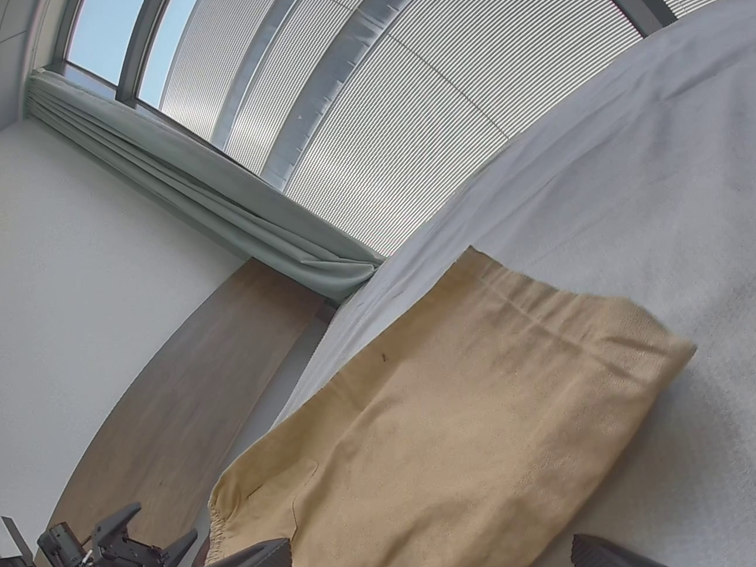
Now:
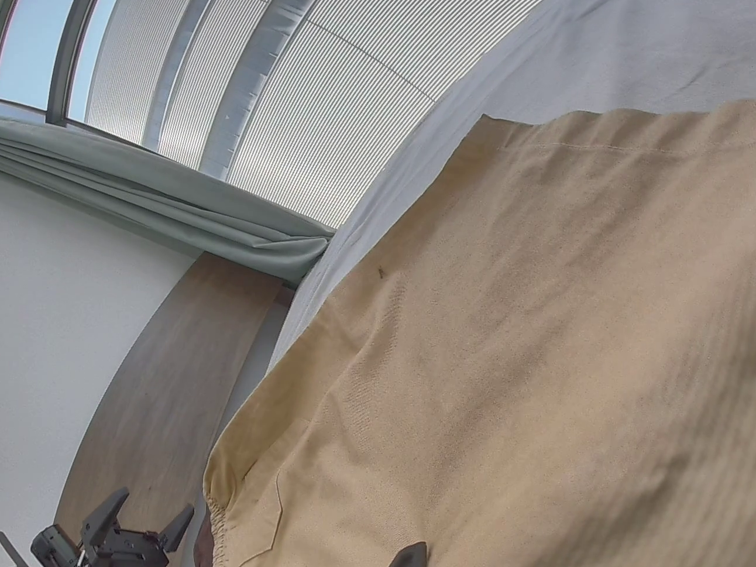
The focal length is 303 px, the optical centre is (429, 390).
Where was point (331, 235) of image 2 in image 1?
[375, 267]
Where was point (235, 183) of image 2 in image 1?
[297, 188]
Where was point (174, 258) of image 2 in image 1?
[223, 256]
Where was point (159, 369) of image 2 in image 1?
[190, 368]
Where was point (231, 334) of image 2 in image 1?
[266, 345]
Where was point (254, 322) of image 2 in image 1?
[290, 336]
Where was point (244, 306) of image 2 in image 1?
[284, 318]
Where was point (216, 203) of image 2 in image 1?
[271, 213]
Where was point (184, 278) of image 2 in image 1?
[229, 280]
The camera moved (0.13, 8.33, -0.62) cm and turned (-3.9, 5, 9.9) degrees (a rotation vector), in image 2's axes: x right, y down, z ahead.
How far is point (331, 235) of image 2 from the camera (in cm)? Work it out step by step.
Same point in image 1: (375, 267)
Lens distortion: too large to triangulate
Depth by eye ≈ 112.0 cm
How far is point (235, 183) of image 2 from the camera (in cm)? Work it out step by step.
Same point in image 1: (297, 188)
Lens distortion: too large to triangulate
Depth by eye ≈ 90.6 cm
